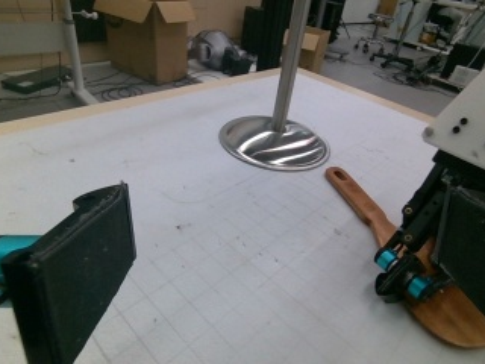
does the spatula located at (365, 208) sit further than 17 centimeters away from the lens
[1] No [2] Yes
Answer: [2] Yes
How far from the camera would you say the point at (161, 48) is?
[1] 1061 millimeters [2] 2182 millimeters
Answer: [2] 2182 millimeters
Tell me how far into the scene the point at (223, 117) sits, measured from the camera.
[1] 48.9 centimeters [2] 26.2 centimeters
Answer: [1] 48.9 centimeters
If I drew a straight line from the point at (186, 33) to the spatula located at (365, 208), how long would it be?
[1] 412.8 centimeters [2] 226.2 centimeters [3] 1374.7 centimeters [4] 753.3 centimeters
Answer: [2] 226.2 centimeters
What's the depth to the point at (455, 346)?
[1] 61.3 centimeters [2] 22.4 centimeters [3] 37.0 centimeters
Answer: [2] 22.4 centimeters
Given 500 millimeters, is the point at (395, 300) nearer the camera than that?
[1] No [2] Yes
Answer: [2] Yes
